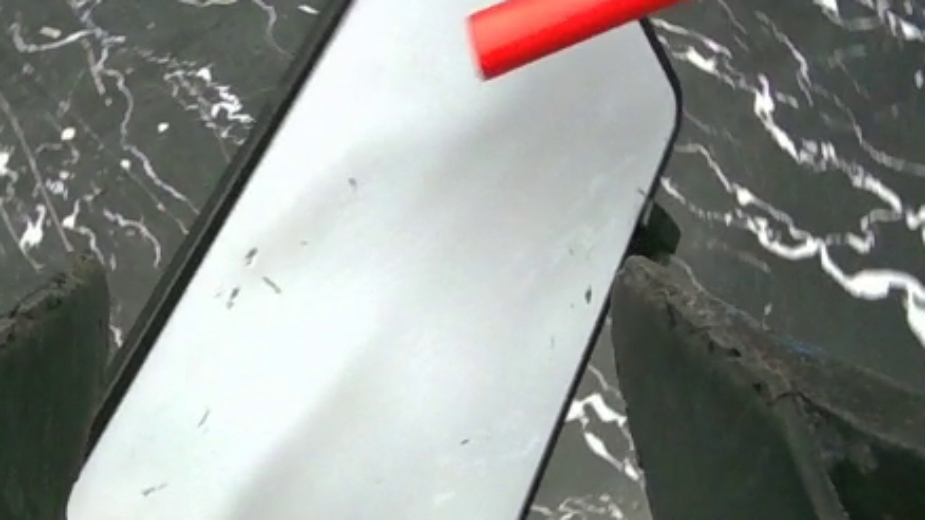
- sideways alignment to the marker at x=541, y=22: 3.1 cm right
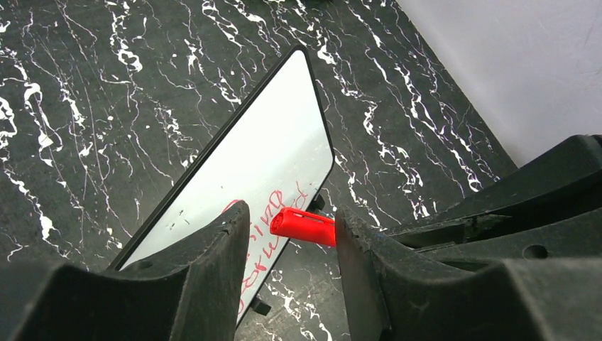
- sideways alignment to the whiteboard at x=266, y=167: 2.7 cm left
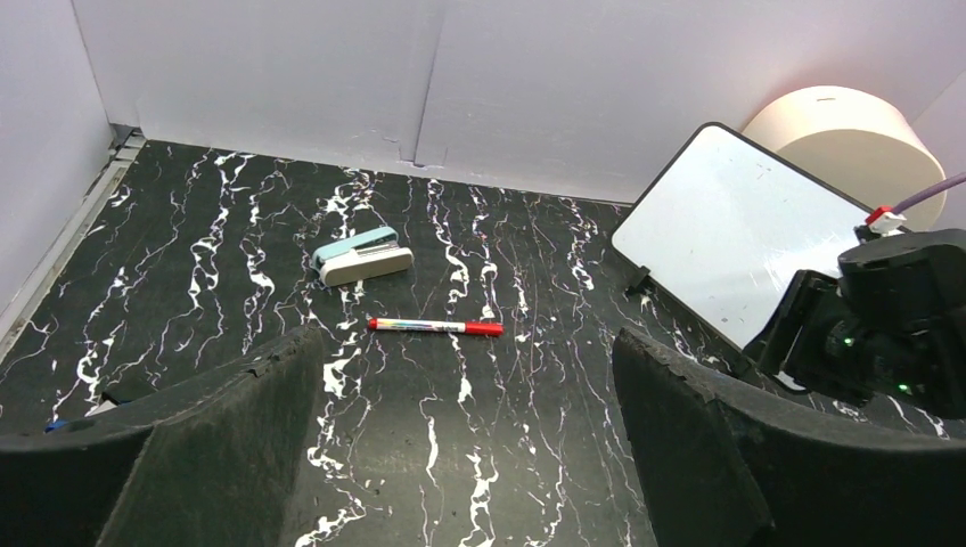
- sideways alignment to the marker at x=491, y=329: 2.1 cm right
